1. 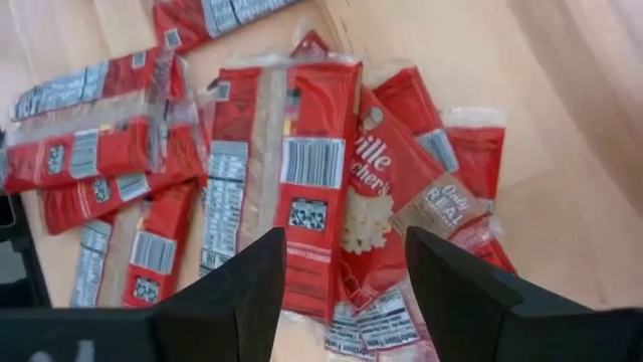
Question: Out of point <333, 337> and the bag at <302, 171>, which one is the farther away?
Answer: point <333, 337>

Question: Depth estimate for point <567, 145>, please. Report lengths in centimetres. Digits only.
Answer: 20.3

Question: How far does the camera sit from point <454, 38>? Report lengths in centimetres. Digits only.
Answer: 22.1

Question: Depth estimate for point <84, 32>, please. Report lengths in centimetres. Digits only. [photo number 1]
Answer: 29.9

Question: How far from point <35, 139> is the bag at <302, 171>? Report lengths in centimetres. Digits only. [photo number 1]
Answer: 25.1

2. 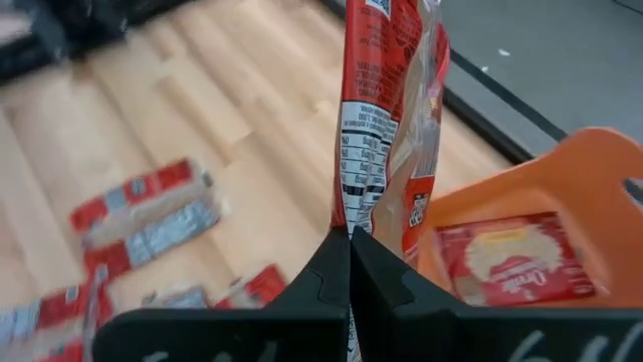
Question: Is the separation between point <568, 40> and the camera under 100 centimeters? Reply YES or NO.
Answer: NO

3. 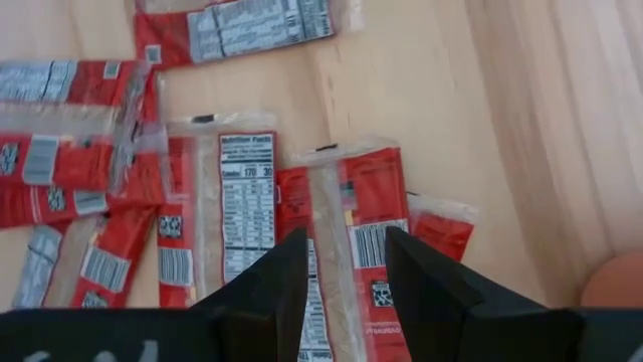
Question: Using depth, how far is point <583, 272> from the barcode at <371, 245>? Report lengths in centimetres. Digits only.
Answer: 14.4

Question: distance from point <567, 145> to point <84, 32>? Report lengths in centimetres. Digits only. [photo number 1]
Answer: 40.4

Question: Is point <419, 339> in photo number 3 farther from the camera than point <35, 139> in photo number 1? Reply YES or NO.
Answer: NO

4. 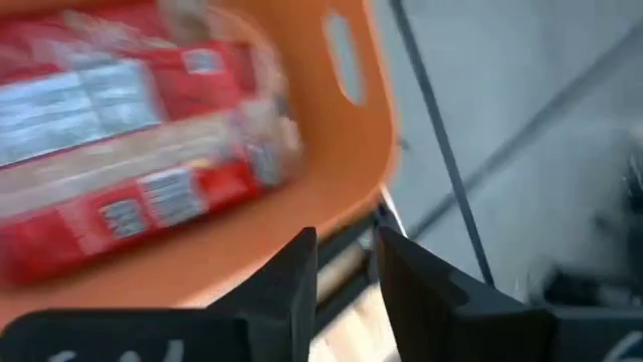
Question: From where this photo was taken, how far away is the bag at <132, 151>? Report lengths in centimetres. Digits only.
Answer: 21.9

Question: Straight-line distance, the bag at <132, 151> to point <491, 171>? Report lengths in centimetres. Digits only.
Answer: 222.2

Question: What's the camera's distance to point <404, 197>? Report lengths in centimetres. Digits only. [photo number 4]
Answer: 166.2

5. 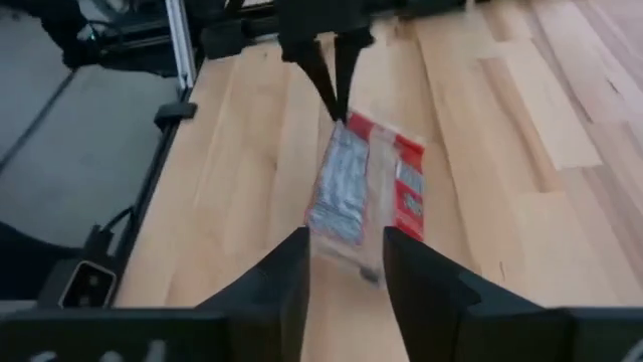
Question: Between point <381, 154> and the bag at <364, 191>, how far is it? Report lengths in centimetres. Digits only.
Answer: 5.1

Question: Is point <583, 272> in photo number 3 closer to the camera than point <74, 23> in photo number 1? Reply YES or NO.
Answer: YES

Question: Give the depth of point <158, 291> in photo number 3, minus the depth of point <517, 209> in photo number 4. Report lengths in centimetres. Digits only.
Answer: -198.7

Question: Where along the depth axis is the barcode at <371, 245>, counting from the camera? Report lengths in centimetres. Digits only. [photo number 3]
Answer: 20.9

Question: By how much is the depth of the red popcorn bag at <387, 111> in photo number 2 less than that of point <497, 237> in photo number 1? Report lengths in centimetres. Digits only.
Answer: 10.4

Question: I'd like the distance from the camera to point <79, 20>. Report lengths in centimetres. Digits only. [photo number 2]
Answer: 51.9

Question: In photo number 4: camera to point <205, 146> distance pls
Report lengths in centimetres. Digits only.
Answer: 24.3

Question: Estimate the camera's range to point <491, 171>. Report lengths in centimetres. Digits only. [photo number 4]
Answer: 206.7

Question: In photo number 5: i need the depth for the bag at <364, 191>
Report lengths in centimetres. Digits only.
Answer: 26.0

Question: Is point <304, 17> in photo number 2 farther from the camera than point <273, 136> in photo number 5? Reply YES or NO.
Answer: YES

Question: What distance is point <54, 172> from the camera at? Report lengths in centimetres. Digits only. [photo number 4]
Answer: 19.8

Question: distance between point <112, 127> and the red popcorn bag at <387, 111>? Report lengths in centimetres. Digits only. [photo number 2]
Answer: 49.1

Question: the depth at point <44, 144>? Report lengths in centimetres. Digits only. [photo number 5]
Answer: 174.7

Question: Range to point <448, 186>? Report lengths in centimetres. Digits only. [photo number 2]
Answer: 44.6

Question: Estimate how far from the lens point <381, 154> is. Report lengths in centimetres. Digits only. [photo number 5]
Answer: 29.4

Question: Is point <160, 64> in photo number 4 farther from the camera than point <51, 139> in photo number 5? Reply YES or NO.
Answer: NO

